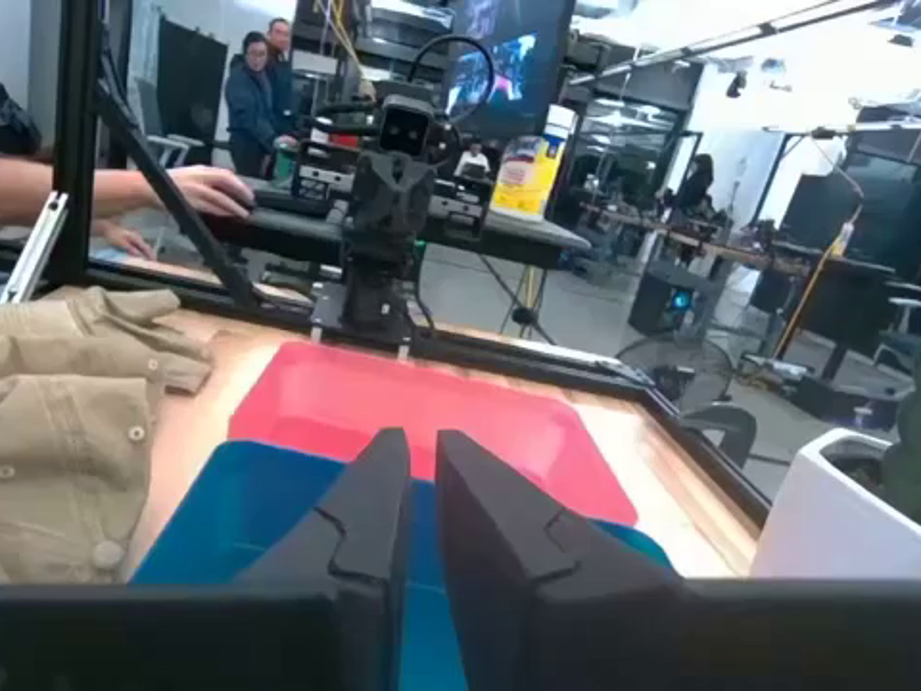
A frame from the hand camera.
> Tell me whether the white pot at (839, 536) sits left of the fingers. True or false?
false
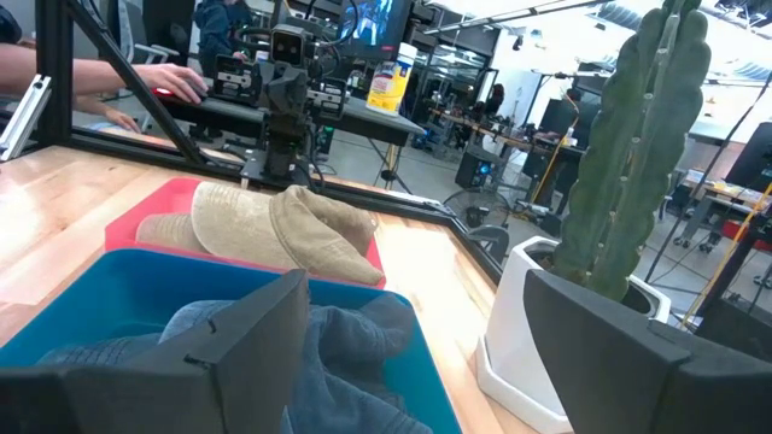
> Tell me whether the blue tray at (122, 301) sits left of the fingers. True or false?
true
